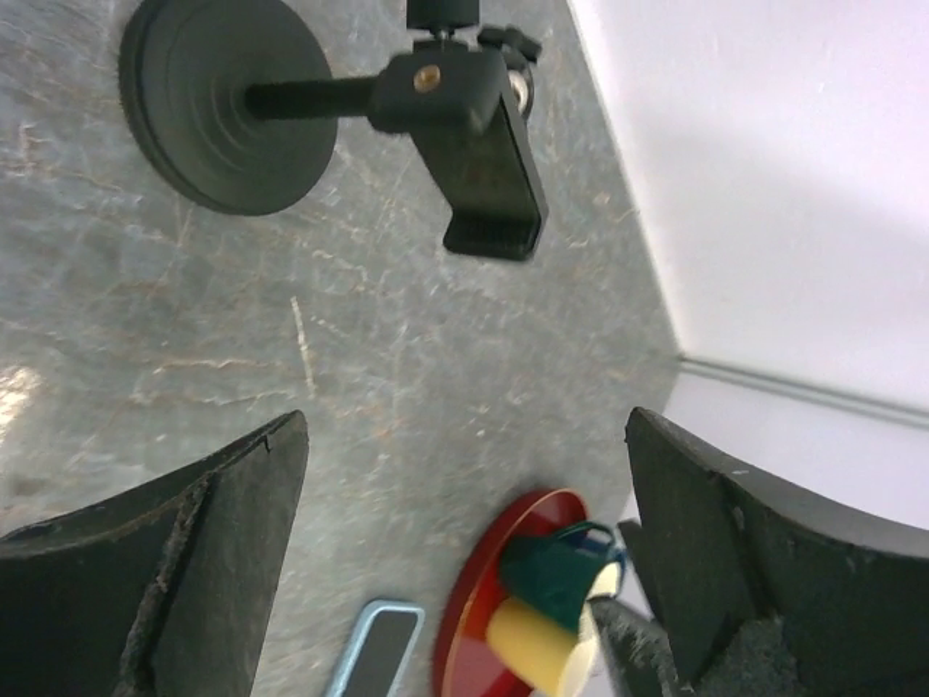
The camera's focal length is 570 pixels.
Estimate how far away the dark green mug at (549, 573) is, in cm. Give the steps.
Physical size ≈ 10.2 cm
Edges: (532, 606), (575, 524)
Size in the image = √((575 − 532)² + (606 − 524)²) = 93 px
Depth = focal length × physical size ÷ size in the image = 570 × 10.2 ÷ 93 = 62.5 cm
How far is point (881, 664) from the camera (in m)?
0.06
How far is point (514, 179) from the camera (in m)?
0.18
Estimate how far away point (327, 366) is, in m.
0.38
